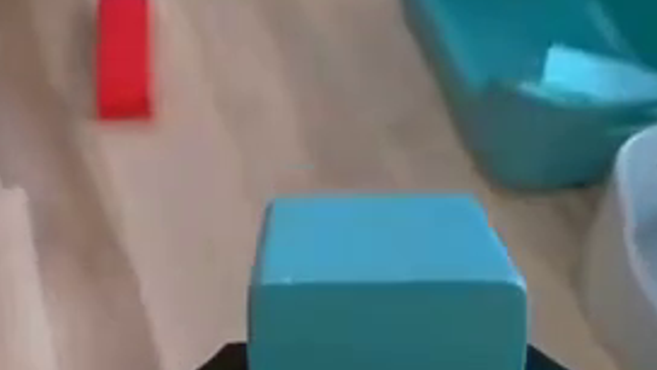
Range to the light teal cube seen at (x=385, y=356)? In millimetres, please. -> Around 85 millimetres.
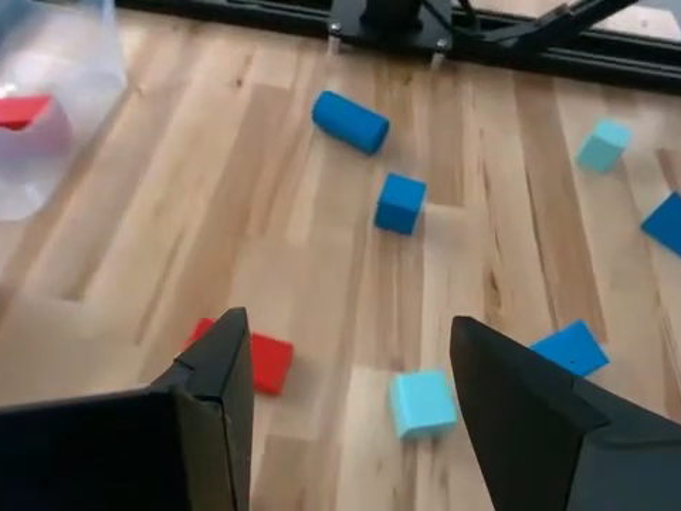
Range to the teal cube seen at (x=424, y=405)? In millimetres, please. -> Around 250 millimetres.
